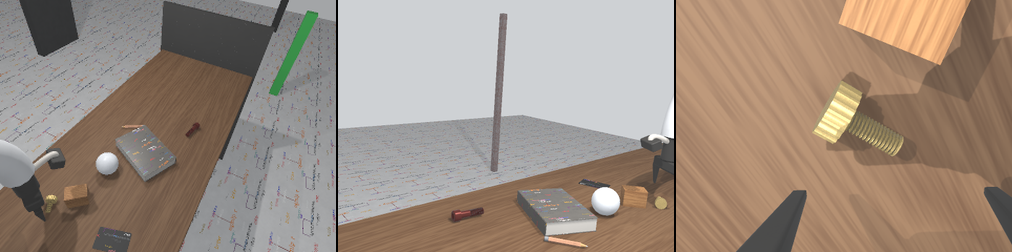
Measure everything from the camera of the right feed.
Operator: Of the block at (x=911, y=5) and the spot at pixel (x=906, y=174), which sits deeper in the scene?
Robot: the spot at pixel (x=906, y=174)
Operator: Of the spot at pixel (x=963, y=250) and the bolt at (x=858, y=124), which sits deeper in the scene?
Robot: the spot at pixel (x=963, y=250)
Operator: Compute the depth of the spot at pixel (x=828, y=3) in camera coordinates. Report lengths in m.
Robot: 0.149 metres
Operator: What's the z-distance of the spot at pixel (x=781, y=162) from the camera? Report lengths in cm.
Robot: 17.7 centimetres
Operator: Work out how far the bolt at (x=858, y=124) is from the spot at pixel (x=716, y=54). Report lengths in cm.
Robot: 7.7 centimetres
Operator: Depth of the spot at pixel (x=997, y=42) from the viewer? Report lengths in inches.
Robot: 6.0 inches
